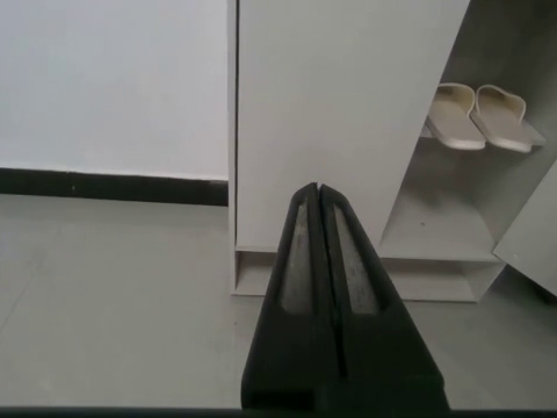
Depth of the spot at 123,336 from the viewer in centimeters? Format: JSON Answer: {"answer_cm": 47.2}
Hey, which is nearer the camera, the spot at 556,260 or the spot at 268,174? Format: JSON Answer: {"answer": "spot at 268,174"}
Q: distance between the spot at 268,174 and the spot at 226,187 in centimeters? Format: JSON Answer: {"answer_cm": 26.1}
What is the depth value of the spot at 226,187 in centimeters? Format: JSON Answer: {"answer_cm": 62.0}
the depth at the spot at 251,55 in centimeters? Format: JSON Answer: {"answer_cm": 29.1}
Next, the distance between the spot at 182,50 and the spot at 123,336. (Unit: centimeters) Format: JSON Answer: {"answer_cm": 36.4}
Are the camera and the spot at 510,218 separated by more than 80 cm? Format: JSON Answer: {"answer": false}
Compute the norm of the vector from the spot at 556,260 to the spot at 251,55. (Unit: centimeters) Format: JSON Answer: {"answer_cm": 40.4}
